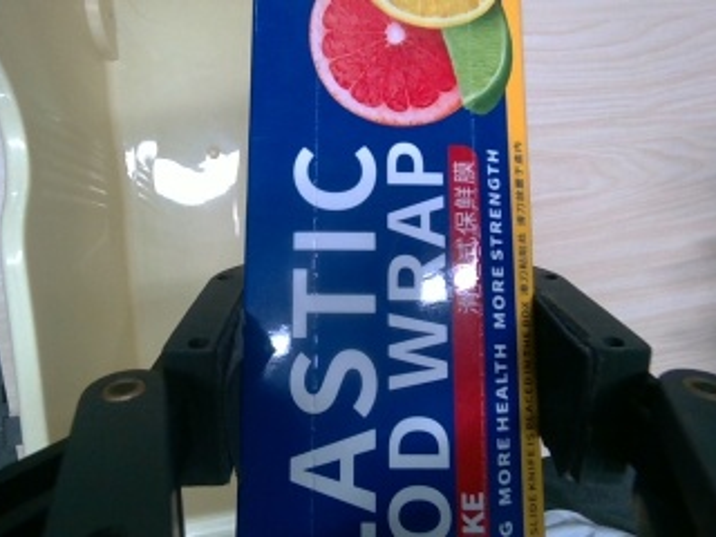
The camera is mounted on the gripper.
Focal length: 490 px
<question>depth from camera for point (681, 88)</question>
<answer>The range from the camera to point (681, 88) is 0.457 m.</answer>
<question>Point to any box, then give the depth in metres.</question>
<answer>(379, 280), 0.086 m</answer>
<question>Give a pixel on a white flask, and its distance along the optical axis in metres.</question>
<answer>The camera can't see the white flask from here.</answer>
